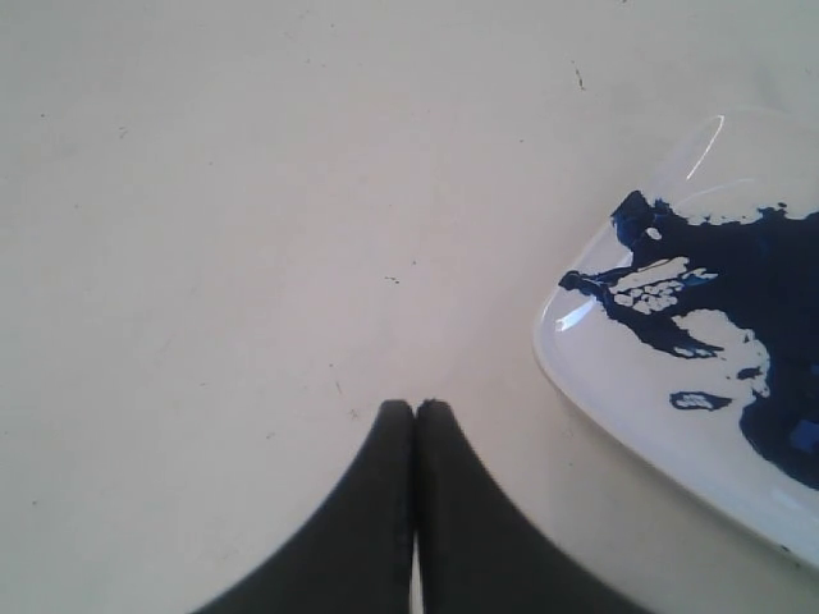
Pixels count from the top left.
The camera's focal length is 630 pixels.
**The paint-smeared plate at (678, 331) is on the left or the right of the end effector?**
right

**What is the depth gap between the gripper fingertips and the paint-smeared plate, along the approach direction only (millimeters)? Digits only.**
155

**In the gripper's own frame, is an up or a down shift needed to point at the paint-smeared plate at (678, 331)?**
down

